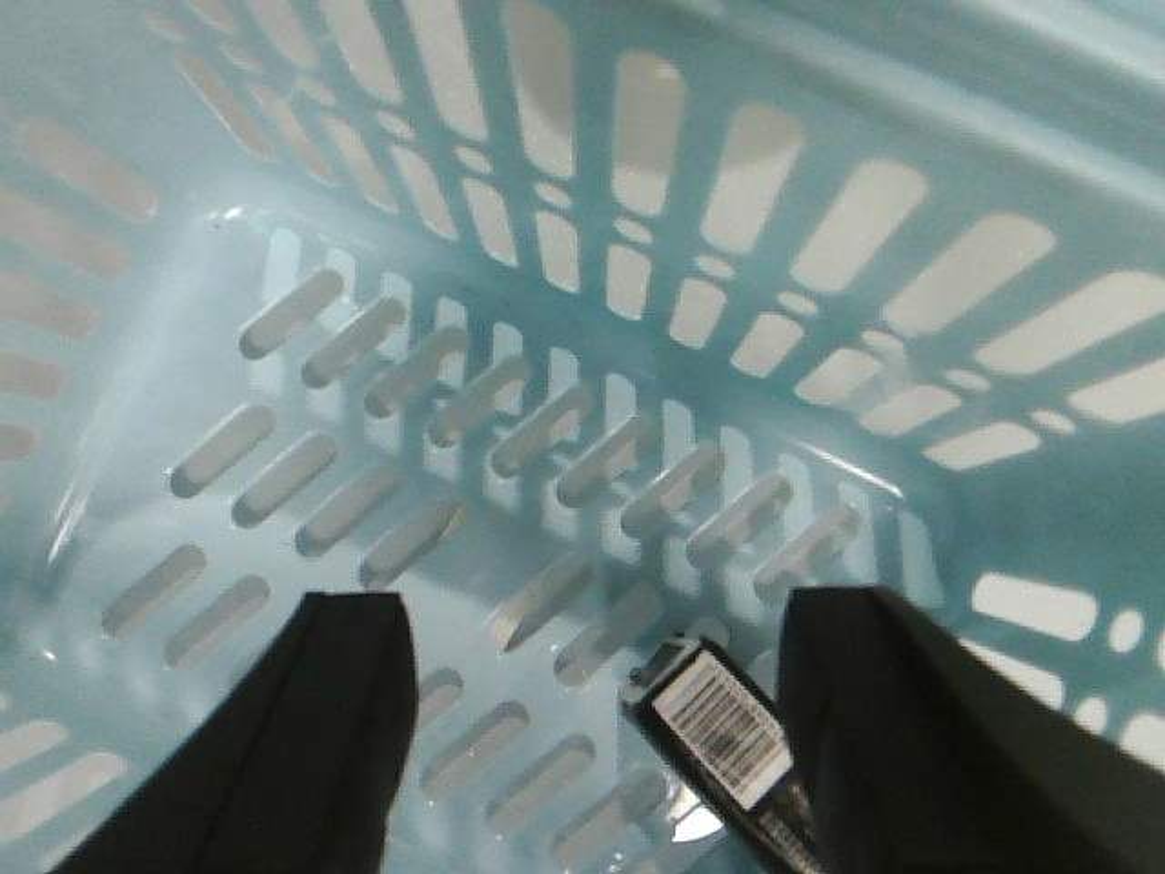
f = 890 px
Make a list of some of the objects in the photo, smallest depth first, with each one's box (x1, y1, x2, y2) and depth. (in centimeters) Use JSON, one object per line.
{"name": "black box with barcode", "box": [621, 637, 825, 874], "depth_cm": 25.8}
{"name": "light blue plastic basket", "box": [0, 0, 1165, 874], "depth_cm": 27.6}

